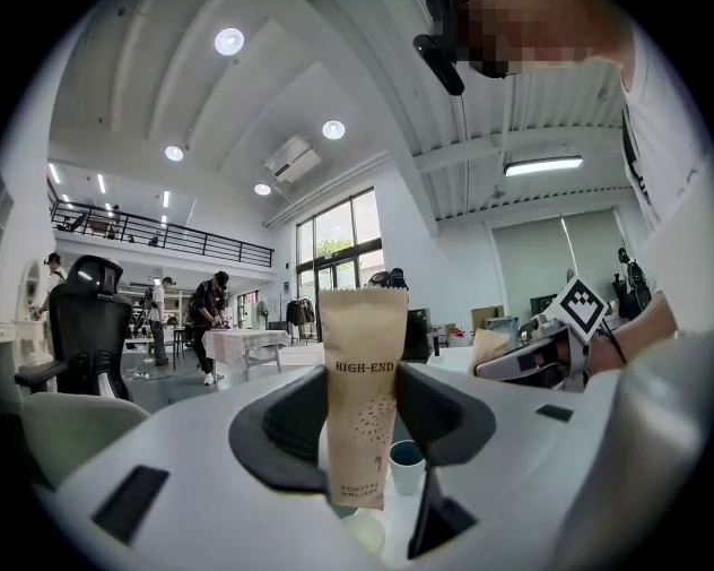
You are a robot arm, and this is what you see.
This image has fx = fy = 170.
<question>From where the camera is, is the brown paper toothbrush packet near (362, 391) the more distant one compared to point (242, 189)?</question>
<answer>No</answer>
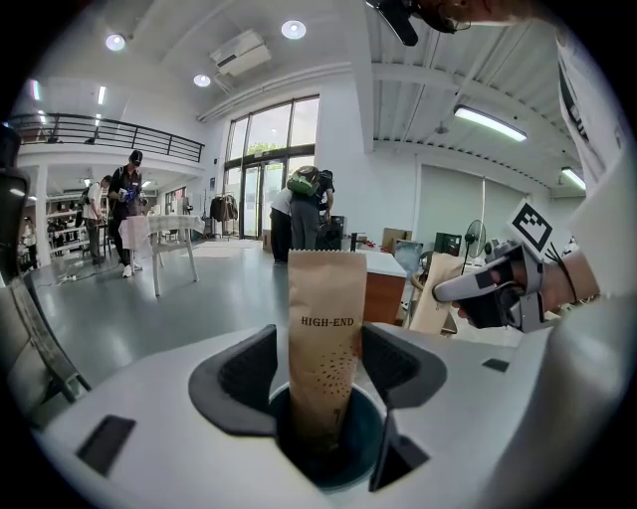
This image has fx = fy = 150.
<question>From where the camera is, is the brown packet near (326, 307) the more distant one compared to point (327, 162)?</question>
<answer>No</answer>
